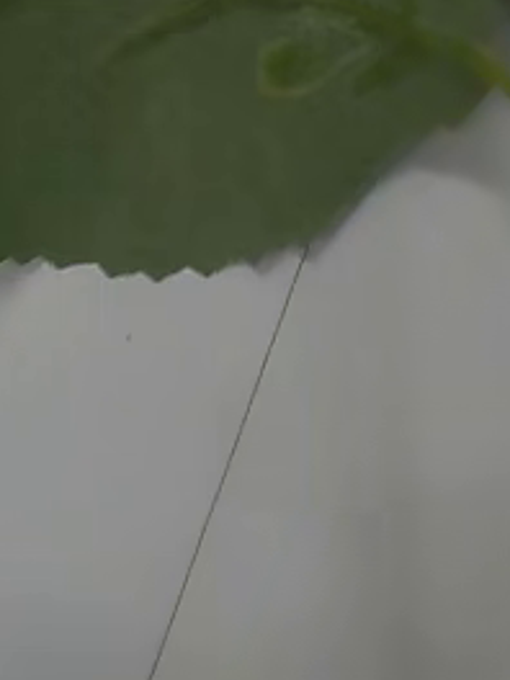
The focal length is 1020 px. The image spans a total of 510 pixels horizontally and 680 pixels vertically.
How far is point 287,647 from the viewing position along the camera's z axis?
0.149 m

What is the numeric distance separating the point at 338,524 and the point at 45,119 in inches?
2.66

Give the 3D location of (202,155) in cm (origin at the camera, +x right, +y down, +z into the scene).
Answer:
(-0.7, -2.3, 13.0)

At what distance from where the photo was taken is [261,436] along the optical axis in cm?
14.4

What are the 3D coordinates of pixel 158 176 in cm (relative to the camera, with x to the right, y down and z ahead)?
(-1.2, -2.1, 13.2)

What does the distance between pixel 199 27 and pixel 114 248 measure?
0.033 m

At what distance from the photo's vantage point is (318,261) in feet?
0.454

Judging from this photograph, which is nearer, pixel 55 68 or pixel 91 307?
pixel 55 68

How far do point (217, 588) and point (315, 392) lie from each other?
0.033 m

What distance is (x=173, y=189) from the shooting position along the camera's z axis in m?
0.133

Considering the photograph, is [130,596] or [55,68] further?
[130,596]

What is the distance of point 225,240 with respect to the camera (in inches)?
5.39

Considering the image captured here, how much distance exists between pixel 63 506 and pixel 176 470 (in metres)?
0.019

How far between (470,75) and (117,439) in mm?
71

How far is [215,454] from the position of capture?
146 mm

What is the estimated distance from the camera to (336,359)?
14.0 centimetres

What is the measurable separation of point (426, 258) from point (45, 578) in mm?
75

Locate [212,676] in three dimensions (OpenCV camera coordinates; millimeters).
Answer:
(-6, 50, 152)

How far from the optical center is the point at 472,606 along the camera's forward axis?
0.142 meters

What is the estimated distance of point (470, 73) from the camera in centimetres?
11.9
